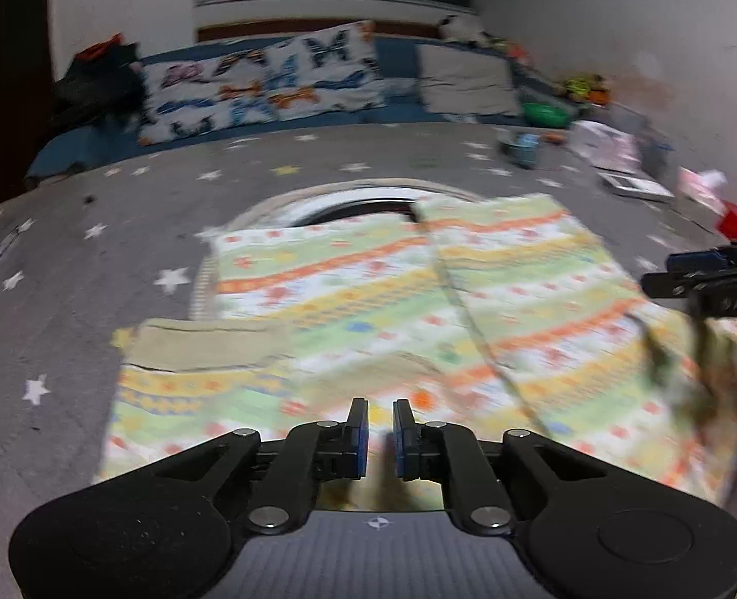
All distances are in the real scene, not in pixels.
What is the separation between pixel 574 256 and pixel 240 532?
0.34m

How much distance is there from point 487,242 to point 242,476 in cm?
28.6

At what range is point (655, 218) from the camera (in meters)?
0.42

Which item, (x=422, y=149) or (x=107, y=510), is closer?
(x=107, y=510)

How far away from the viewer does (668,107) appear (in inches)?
50.25

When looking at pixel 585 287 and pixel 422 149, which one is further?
pixel 422 149

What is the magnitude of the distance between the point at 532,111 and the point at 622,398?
2.04m

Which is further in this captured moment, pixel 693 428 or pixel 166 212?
pixel 166 212

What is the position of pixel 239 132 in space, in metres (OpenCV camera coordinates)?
(-0.528, -0.683, 1.382)

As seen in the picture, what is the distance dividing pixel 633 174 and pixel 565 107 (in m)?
1.58

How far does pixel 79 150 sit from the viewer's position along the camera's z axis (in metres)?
0.91

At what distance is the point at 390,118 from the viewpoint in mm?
1635

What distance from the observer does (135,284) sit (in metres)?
0.24

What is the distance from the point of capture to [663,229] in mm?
393

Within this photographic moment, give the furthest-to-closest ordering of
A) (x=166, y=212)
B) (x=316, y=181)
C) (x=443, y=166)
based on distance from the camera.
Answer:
(x=443, y=166) → (x=316, y=181) → (x=166, y=212)

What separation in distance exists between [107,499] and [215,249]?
247 millimetres

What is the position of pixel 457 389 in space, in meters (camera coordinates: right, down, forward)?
(0.049, 0.050, 0.202)

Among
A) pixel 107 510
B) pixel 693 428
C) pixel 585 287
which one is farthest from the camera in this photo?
pixel 585 287

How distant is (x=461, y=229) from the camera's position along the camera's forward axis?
31.6 cm

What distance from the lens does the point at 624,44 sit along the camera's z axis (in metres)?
1.36

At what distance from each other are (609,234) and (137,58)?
6.509ft

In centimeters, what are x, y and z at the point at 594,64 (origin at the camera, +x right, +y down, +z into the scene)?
(129.5, -139.5, 160.8)

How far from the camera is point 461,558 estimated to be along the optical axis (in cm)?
4.7
